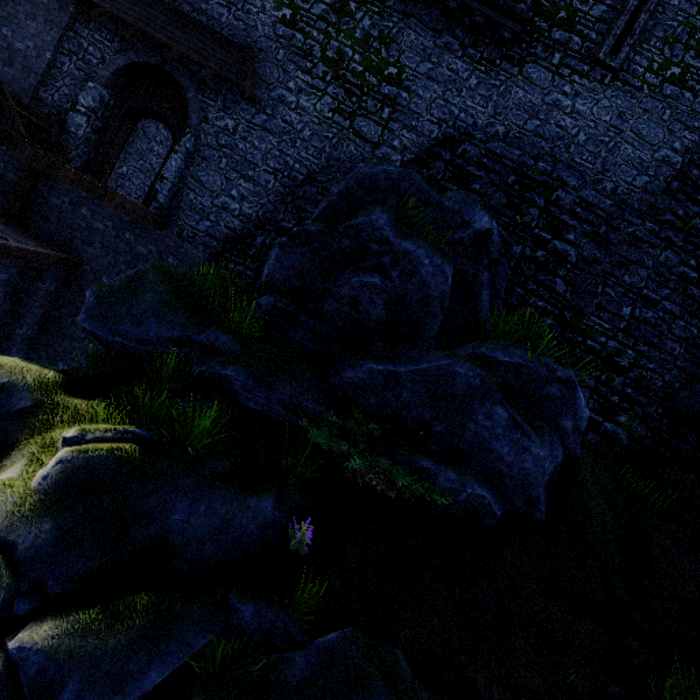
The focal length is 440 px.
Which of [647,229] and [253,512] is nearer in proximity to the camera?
[253,512]

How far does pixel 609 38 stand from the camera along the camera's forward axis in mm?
12651

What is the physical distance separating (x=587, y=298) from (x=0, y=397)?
13620mm

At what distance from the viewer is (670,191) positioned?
13.1m

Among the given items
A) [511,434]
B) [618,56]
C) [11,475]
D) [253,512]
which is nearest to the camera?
[11,475]

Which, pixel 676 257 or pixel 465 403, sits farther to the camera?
pixel 676 257

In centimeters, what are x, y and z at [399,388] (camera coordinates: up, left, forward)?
(-68, -86, 805)

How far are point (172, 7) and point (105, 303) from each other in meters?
9.93

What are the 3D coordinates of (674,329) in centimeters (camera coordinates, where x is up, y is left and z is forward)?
(58, -884, 1275)

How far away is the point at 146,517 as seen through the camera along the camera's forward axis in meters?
5.53

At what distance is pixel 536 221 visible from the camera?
1270 cm

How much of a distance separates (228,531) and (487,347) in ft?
20.1

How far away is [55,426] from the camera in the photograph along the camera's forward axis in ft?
19.7

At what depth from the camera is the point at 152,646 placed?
4.94m

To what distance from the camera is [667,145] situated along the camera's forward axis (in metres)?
13.1

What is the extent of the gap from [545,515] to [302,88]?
40.9 ft

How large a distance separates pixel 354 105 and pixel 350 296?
705 cm

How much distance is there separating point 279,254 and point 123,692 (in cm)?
799

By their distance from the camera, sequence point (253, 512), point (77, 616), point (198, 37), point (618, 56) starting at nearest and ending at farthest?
point (77, 616) < point (253, 512) < point (198, 37) < point (618, 56)

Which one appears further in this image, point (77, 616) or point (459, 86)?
point (459, 86)

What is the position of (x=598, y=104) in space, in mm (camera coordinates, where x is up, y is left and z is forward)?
(7031, -7029, 12930)

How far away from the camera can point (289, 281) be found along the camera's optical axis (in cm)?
980

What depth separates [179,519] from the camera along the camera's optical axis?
5.73m
